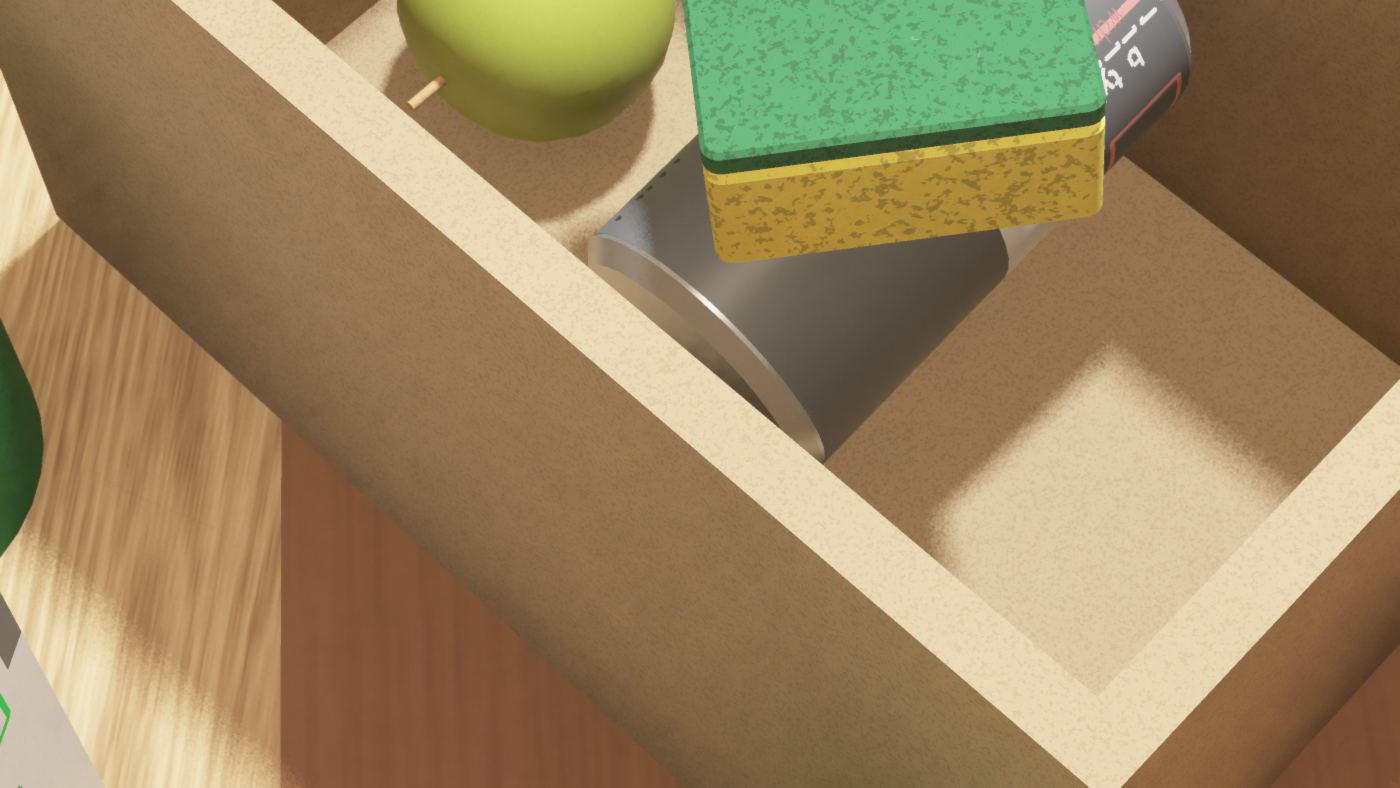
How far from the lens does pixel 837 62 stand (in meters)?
0.526

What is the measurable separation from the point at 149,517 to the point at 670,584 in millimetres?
173

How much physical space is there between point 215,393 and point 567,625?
0.389 ft

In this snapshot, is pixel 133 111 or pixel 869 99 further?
pixel 133 111

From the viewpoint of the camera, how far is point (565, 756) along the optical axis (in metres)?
0.631

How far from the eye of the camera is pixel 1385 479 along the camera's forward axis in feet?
1.554

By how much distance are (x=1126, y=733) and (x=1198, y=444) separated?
219 millimetres

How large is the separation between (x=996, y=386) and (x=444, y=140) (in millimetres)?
146

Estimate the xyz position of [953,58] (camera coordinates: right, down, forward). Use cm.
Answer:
(4.6, -6.1, 52.4)

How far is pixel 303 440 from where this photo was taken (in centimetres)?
66.7

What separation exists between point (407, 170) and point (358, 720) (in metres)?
0.175

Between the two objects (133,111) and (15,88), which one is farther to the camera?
(15,88)

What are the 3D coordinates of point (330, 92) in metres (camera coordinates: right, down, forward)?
(-0.065, -0.053, 0.508)

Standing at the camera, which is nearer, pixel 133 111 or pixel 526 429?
pixel 526 429

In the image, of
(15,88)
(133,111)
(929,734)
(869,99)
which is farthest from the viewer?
(15,88)

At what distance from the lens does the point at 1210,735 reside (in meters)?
0.493

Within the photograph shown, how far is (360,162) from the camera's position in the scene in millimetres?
502

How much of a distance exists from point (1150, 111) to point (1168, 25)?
0.020m

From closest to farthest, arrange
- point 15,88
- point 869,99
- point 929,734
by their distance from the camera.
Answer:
point 929,734 → point 869,99 → point 15,88

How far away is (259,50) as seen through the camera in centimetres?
51.2

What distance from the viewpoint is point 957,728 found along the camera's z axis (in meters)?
0.475

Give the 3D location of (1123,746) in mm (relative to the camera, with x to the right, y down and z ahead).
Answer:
(66, 55, 452)

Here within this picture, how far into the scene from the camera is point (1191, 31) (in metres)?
0.641
